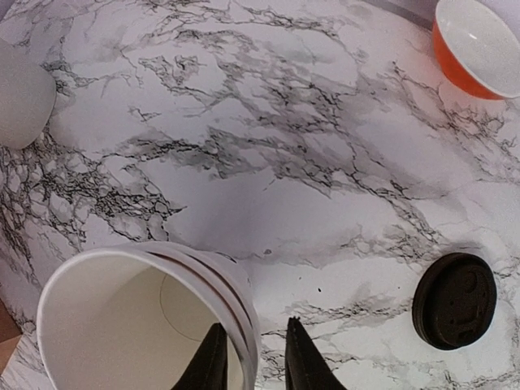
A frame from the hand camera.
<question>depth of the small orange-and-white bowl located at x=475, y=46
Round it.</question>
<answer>0.20 meters.</answer>
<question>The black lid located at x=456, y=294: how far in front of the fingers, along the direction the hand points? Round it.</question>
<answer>0.06 meters.</answer>
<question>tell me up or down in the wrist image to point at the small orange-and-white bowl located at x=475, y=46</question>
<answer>Up.</answer>
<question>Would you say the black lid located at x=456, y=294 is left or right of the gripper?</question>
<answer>Right.</answer>
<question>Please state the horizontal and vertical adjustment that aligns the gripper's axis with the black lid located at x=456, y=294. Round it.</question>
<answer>0.17 meters to the right and 0.07 meters down.</answer>
